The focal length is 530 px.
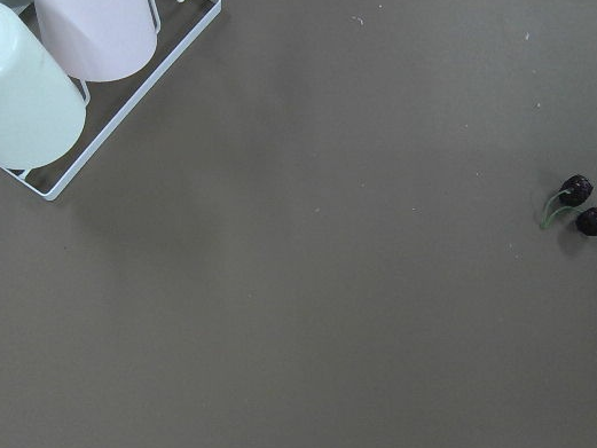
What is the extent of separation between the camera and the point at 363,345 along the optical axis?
42.8cm

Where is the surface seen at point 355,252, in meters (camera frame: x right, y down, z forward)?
(0.048, 0.024, 0.444)

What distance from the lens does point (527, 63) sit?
511mm

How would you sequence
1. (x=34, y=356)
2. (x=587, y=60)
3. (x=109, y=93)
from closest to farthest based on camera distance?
(x=34, y=356)
(x=109, y=93)
(x=587, y=60)

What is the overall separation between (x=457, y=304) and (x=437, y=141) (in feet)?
0.473

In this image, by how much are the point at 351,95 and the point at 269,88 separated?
0.238ft

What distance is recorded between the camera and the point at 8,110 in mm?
293

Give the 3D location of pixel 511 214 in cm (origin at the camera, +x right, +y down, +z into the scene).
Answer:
(18.7, -0.8, 47.4)

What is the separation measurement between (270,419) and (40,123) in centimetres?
26.4

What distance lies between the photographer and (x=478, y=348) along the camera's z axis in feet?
1.450

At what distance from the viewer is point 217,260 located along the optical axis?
425 mm

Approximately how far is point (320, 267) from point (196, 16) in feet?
0.806

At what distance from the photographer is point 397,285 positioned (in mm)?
443

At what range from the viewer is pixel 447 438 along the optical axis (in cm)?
42.2

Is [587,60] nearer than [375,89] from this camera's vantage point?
No

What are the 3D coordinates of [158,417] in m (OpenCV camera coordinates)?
(-0.104, 0.144, 0.393)

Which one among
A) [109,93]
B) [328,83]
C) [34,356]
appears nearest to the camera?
[34,356]

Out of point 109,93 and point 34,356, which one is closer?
point 34,356

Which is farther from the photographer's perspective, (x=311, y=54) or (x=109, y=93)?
(x=311, y=54)

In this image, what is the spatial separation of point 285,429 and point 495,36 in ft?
1.323

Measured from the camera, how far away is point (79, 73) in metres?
0.349

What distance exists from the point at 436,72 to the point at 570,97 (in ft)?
0.435

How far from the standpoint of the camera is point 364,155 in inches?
18.31
